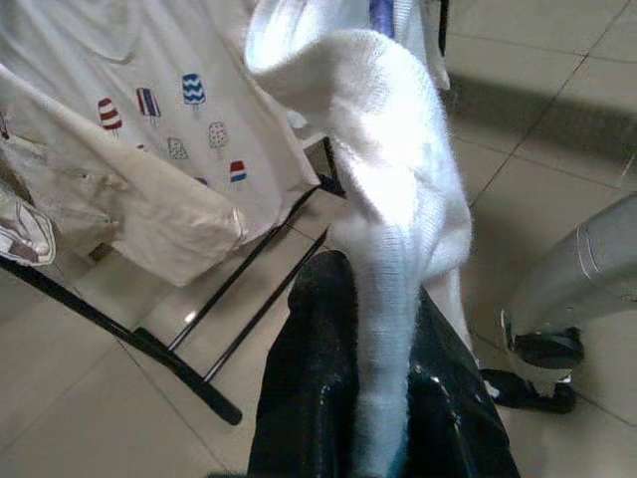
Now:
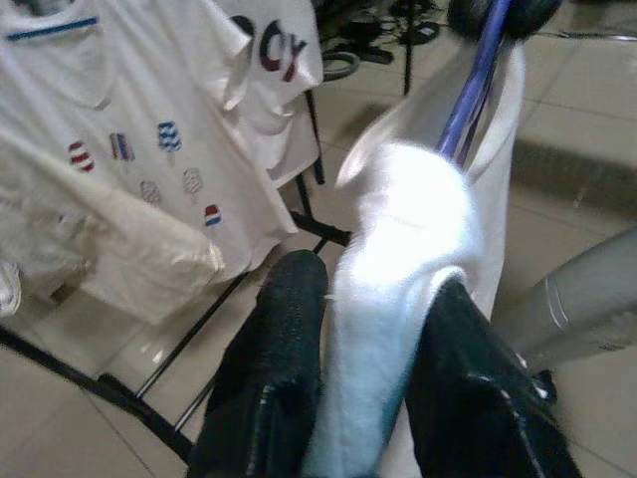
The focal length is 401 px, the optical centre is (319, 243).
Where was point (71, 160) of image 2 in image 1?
[100, 117]
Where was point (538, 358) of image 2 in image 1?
[566, 314]
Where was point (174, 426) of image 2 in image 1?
[204, 378]
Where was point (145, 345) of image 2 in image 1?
[175, 303]
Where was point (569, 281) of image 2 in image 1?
[602, 229]
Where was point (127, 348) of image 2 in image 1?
[160, 304]
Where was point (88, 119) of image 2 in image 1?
[114, 73]
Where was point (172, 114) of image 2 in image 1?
[197, 66]
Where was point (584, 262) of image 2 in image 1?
[620, 208]
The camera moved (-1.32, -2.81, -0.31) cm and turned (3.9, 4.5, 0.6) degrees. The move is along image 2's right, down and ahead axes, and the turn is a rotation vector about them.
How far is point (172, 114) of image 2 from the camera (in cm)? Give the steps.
In image 1: (197, 66)
Lens distortion: small
Without the rotation = (197, 66) rotated by (-3.9, -4.5, -0.6) degrees = (164, 95)
Parallax in y = 95 - 114 = -19 px
Pixels from centre = 95 - 243 = -148 px
Depth = (focal length * move down - pixels from centre * move ahead) / parallax = (401 * (-2.81) - (-148) * (-0.31)) / (-19) = (-1126.81 - 45.88) / (-19) = -1172.69 / (-19) = 61.7 cm
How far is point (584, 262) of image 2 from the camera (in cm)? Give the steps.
In image 1: (620, 208)
Lens distortion: small
Without the rotation = (620, 208) rotated by (-3.9, -4.5, -0.6) degrees = (572, 234)
Parallax in y = 234 - 262 = -28 px
Pixels from centre = 234 - 243 = -9 px
Depth = (focal length * move down - pixels from centre * move ahead) / parallax = (401 * (-2.81) - (-9) * (-0.31)) / (-28) = (-1126.81 - 2.79) / (-28) = -1129.6 / (-28) = 40.3 cm
